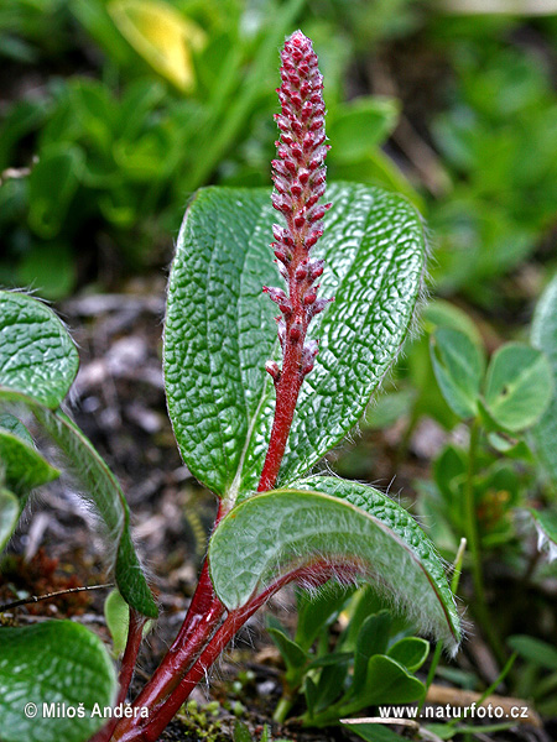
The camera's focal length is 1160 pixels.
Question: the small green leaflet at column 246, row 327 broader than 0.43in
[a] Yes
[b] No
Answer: a

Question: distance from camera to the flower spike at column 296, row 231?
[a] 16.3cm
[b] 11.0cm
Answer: b

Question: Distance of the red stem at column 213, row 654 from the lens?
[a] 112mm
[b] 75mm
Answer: a

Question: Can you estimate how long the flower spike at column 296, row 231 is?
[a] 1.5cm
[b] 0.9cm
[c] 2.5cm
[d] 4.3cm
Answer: d

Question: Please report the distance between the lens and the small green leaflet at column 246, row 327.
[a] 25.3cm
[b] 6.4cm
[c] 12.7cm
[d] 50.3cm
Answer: c

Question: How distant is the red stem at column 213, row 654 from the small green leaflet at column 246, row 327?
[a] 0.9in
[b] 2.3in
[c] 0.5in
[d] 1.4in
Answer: d

